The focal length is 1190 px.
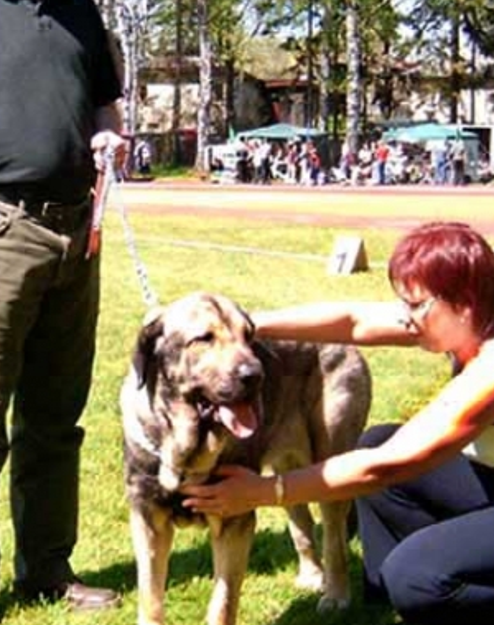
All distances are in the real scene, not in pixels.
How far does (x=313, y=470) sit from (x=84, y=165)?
1.24 metres

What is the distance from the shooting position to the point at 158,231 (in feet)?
56.0

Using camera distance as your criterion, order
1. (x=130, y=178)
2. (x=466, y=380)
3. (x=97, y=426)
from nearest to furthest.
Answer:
(x=466, y=380) → (x=97, y=426) → (x=130, y=178)

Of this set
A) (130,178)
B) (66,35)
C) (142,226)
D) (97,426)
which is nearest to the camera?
(66,35)

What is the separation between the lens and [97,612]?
393 centimetres

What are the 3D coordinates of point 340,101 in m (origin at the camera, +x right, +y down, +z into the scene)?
(4.13, -9.36, 52.56)

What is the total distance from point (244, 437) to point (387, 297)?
7387 mm

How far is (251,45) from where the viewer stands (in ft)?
180

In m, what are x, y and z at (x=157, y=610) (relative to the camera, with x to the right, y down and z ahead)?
(-0.27, 0.89, 3.58)

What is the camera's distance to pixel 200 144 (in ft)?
144

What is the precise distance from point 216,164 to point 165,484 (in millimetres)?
39896

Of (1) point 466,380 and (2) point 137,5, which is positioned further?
(2) point 137,5

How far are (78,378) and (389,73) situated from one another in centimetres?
5077

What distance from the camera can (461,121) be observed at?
174 ft

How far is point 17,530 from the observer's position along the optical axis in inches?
161

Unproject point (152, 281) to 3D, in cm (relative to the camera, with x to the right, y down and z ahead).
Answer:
(-93, -31, 1171)

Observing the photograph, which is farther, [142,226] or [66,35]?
[142,226]

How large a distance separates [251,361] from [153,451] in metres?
0.45

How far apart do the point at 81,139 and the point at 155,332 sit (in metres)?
0.79

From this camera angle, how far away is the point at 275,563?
4525 millimetres

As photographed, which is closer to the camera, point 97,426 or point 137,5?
point 97,426

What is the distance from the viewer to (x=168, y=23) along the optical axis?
5165 centimetres

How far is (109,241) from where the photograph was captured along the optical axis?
51.1ft
